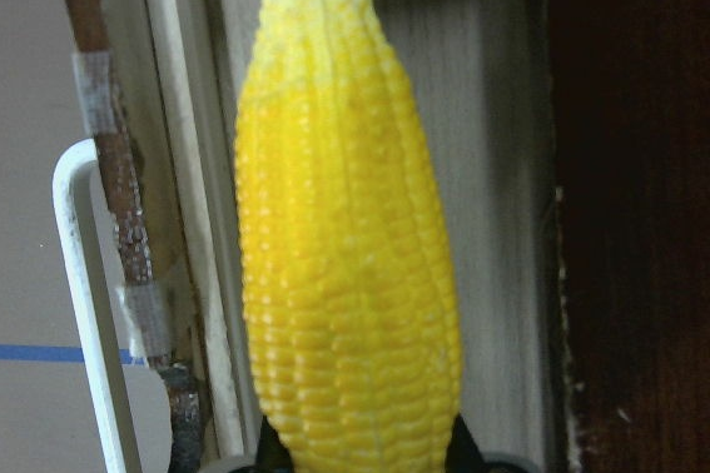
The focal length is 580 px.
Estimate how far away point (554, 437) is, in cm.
15.1
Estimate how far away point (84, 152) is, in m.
0.186
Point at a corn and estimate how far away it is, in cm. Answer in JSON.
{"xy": [349, 299], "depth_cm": 11.6}
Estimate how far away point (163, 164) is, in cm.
16.8
